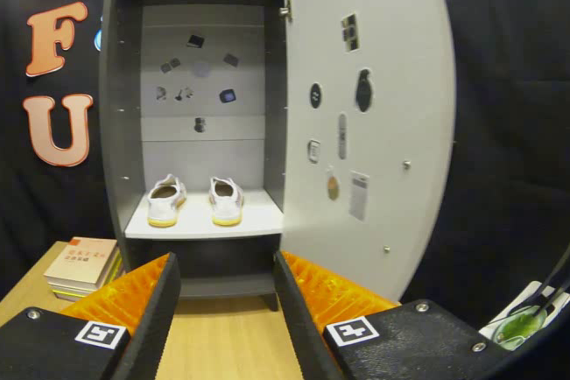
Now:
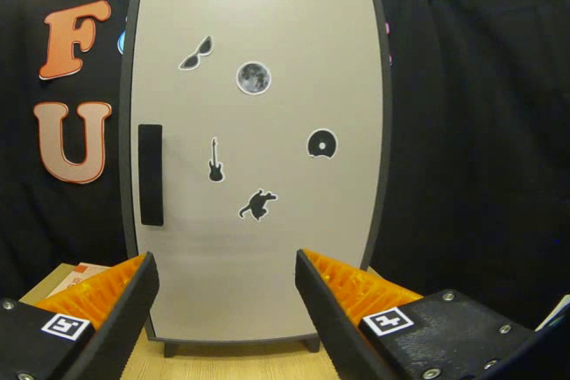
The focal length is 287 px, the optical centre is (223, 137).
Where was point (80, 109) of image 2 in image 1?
[65, 100]
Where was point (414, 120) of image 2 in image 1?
hidden
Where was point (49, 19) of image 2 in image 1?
[31, 21]
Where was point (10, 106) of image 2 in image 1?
[1, 102]
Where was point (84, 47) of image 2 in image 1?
[65, 46]
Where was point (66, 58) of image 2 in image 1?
[49, 56]
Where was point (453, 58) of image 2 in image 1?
hidden
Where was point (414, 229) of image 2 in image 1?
hidden
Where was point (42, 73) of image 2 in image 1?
[28, 71]
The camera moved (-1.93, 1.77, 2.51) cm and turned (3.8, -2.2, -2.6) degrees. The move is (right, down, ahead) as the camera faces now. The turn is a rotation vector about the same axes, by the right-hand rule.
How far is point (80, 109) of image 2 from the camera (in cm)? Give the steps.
Match in image 1: (65, 100)
Lens distortion: too large to triangulate
Depth ≈ 83.9 cm
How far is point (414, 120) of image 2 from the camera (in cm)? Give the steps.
Match in image 1: hidden, so can't triangulate
Depth ≈ 93.1 cm
